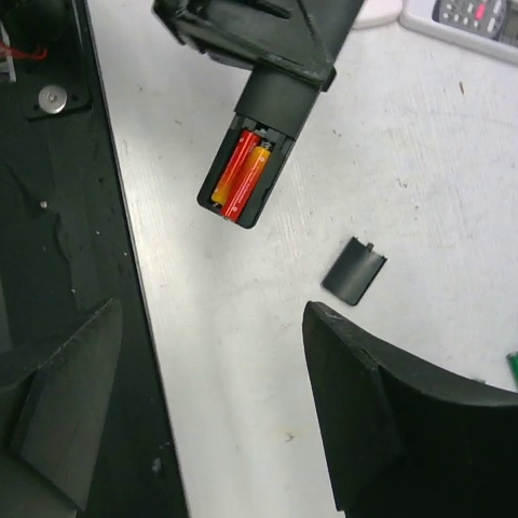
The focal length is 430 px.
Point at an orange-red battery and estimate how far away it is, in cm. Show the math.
Pixel: (248, 139)
Endpoints: (218, 203), (252, 133)
Span in pixels = sqrt((252 - 218)**2 + (203 - 133)**2) = 78 px
True span ~ 4.2 cm
Depth = focal length * true span / span in pixels = 430 * 4.2 / 78 = 23.2 cm
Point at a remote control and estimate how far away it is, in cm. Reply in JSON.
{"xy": [503, 29], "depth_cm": 40.1}
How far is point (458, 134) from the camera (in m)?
0.410
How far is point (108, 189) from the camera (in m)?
0.421
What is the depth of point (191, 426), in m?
0.398
